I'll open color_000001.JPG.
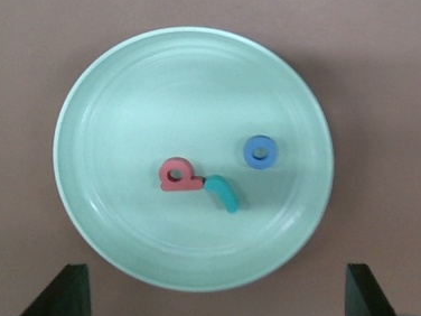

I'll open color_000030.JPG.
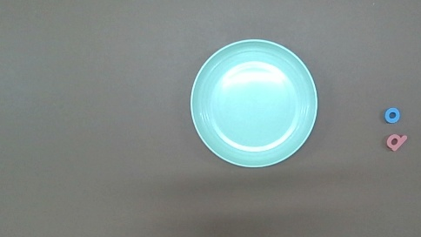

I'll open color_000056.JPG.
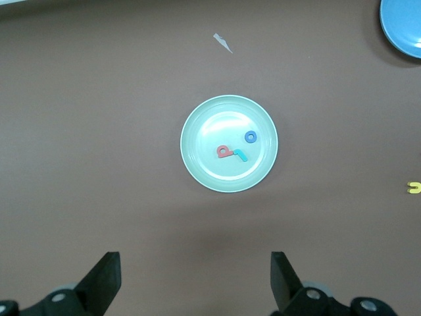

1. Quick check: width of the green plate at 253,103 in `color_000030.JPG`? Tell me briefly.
Roughly 20.0cm.
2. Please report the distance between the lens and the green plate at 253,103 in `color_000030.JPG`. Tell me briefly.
Approximately 54.6cm.
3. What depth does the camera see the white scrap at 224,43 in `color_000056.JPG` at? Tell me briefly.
That's 53.4cm.
